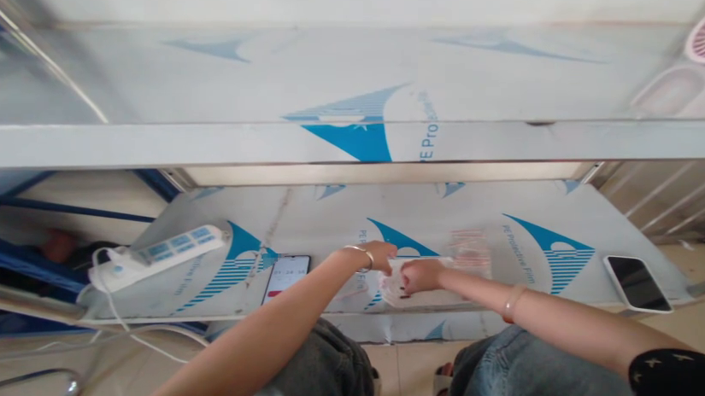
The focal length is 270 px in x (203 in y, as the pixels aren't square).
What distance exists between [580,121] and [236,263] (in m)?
0.653

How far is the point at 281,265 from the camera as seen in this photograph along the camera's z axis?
588mm

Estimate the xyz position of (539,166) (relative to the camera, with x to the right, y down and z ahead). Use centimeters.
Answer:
(55.8, -12.6, 76.7)

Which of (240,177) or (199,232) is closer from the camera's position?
(199,232)

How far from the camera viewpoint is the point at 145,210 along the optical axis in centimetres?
111.3

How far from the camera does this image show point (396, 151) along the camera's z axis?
0.579 ft

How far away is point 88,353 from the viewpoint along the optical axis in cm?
88.4

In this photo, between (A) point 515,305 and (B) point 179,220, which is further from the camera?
(B) point 179,220

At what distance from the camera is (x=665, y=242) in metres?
1.061

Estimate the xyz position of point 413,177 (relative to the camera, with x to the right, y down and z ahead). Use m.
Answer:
(0.178, -0.076, 0.782)

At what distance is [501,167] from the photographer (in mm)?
764

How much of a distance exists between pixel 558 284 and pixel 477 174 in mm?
451

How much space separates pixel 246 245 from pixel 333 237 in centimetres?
19.7

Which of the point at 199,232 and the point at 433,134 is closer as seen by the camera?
the point at 433,134

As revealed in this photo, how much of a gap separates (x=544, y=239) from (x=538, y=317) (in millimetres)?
417

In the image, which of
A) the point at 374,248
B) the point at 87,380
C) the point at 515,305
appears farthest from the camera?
the point at 87,380

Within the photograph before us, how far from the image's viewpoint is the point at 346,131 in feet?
0.548

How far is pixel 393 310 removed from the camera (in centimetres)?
47.5

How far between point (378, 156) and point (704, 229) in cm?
181.1

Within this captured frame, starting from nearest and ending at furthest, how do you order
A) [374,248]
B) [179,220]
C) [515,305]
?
1. [515,305]
2. [374,248]
3. [179,220]

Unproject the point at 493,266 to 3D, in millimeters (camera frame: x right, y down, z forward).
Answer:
(294, 189, 515)

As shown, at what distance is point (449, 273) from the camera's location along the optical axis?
35.9 centimetres

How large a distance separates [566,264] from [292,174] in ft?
2.464
